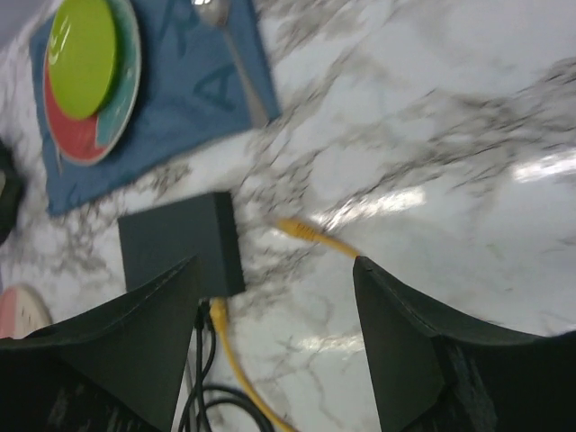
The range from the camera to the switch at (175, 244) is 355 mm.
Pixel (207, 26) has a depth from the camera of 345 mm.
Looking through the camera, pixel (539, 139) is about 213 mm away.
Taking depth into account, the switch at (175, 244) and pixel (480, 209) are 272 mm apart.
